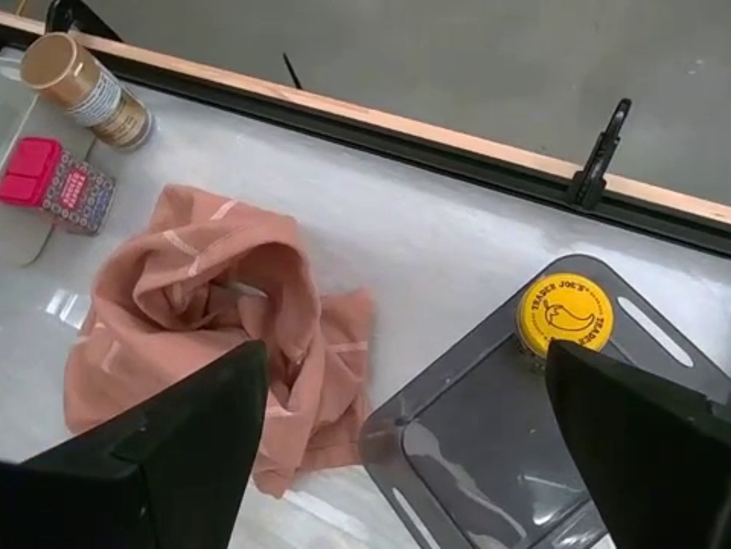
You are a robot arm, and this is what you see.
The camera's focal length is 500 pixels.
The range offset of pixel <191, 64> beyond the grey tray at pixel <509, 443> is 6.9 in.
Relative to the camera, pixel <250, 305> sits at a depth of 14.6 in.
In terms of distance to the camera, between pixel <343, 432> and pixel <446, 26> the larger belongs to pixel <446, 26>.
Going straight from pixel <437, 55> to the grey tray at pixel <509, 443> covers 54.3 in.
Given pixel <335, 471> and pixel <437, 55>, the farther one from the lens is pixel <437, 55>.
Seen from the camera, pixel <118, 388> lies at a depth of 15.6 in.
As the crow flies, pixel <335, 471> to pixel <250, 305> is 5.8 in.
